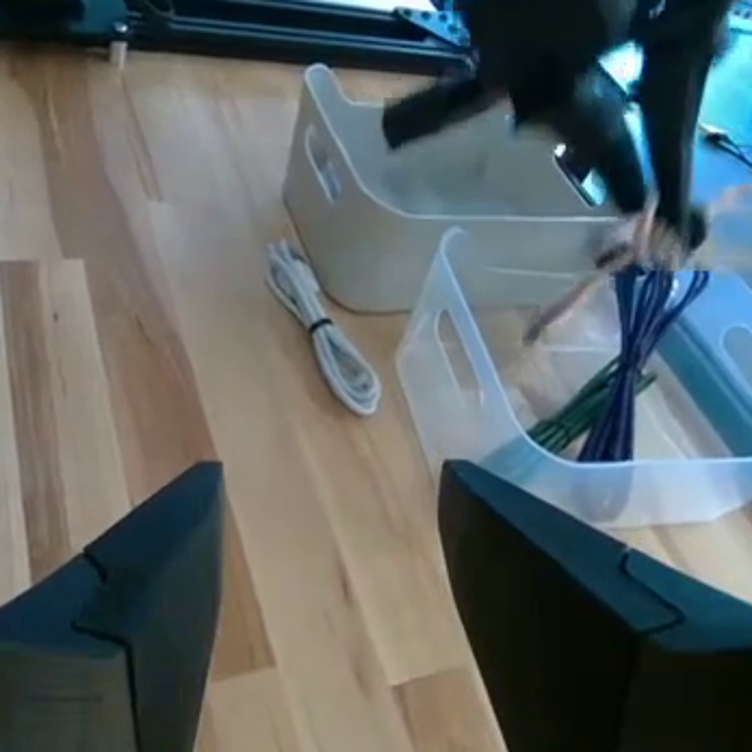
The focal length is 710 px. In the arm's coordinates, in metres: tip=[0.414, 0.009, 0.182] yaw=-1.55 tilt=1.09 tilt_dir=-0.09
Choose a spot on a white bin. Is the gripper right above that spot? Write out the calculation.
White bin: pixel (415, 174)
Spot straight below the gripper: below the picture
Error right in the picture ~ 0.127 m
Error up in the picture ~ 0.379 m
Picture right, in the arm's axes = (cos(yaw), sin(yaw)) = (cos(-1.55), sin(-1.55)) = (0.021, -1.000)
Picture up, in the arm's axes = (-sin(yaw), cos(yaw)) = (1.000, 0.021)
Move = error right * picture right + error up * picture up = 0.127 * (0.021, -1.000) + 0.379 * (1.000, 0.021) = (0.382, -0.119) m
Target = tip + move = (0.414, 0.009) + (0.382, -0.119) = (0.796, -0.110) m
Length of the move = sqrt(0.382**2 + (-0.119)**2) = 0.400 m
Lined up (within 0.02 m)? 0.400 >= 0.02, so no
